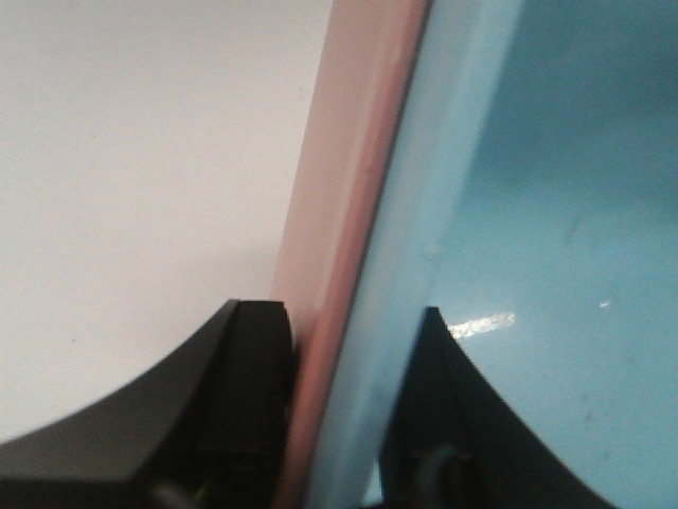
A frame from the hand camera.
The turquoise wall at (424, 212) and the spot at pixel (593, 397) differ in depth, and the closer of them is the turquoise wall at (424, 212).
Relative to the camera, the spot at pixel (487, 481) sits at a depth of 63 millimeters.
Taking the spot at pixel (609, 28) as the reference, the spot at pixel (145, 333) is farther away by 130 millimeters.
